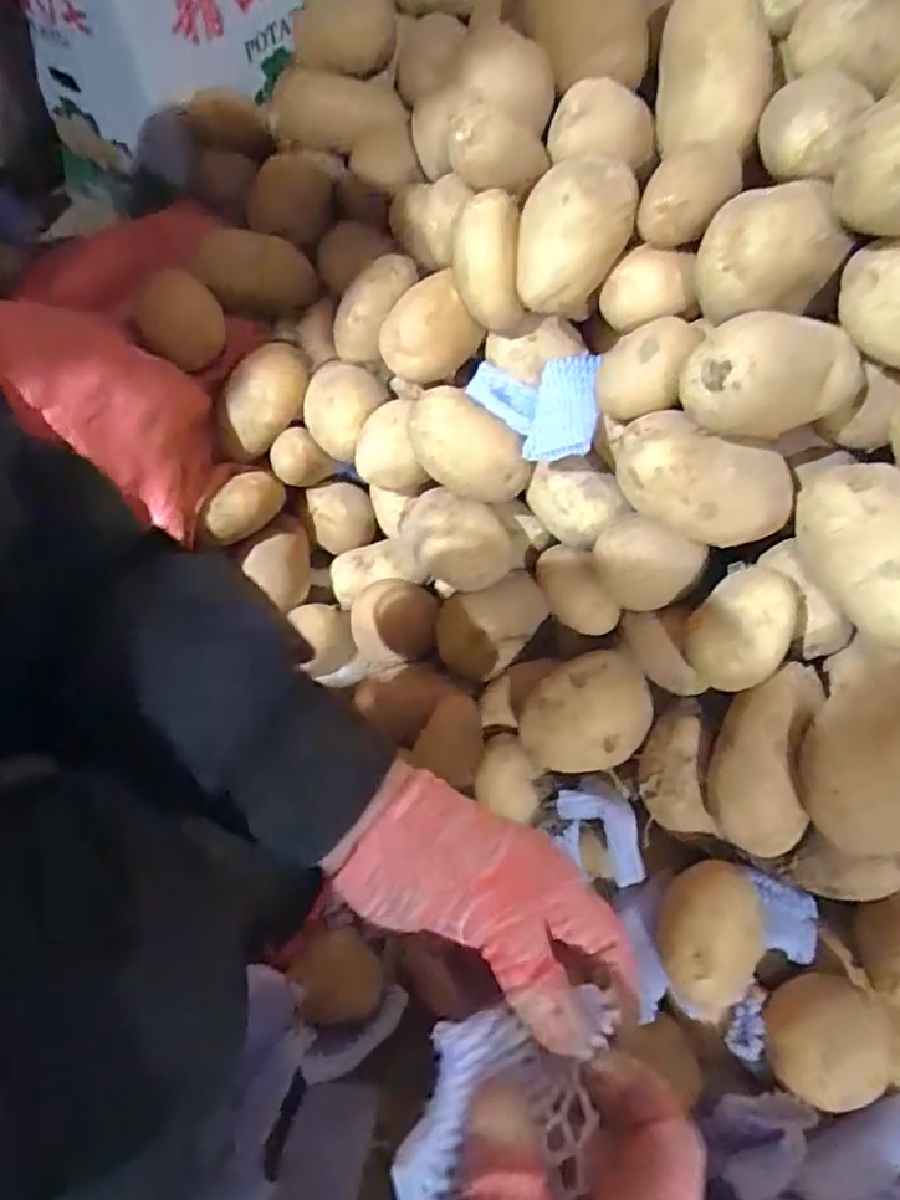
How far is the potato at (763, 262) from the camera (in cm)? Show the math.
Endpoints: (697, 253), (849, 253)
Real size: about 10.0 cm
Apparent size = 849 - 697 = 152 px
Focal length: about 760 px
Depth = focal length * real size / apparent size = 760 * 10.0 / 152 = 50.0 cm
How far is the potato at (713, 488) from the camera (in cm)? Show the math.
Endpoints: (611, 445), (789, 518)
Real size: about 13.3 cm
Apparent size = sqrt((789 - 611)^2 + (518 - 445)^2) = 192 px
Depth = focal length * real size / apparent size = 760 * 13.3 / 192 = 52.6 cm
